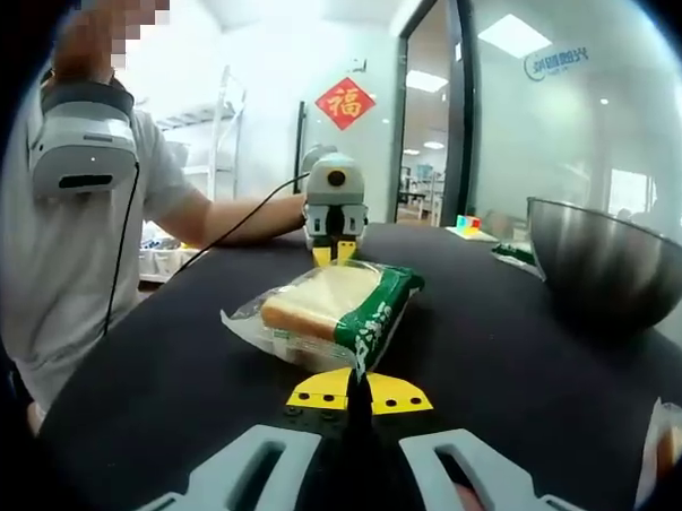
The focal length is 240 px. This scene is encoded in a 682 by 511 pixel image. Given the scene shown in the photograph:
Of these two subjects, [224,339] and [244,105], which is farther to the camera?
[244,105]

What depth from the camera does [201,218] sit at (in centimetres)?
36.0

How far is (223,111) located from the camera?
4.831 feet

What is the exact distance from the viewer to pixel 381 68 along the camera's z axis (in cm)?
141.0

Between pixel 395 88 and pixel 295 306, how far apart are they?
1887mm

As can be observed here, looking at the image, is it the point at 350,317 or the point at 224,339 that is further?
the point at 224,339

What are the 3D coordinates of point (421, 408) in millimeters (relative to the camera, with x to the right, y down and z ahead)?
(28, 55, 70)

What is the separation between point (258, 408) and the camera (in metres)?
0.103

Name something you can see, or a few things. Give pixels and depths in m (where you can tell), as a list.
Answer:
- red sign (346, 102): 1.522 m
- bread (329, 308): 0.142 m
- bowl (606, 262)

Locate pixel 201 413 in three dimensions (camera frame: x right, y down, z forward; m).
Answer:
(-0.076, 0.083, 0.091)

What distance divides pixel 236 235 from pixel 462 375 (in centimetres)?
37.3

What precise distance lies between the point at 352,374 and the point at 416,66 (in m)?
2.041

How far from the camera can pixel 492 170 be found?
618 millimetres

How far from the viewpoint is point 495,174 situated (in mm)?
604

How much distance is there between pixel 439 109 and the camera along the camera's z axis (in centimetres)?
145.5

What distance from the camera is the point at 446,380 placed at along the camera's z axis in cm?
12.8

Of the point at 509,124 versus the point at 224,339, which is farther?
the point at 509,124

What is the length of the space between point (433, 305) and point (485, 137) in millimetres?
721
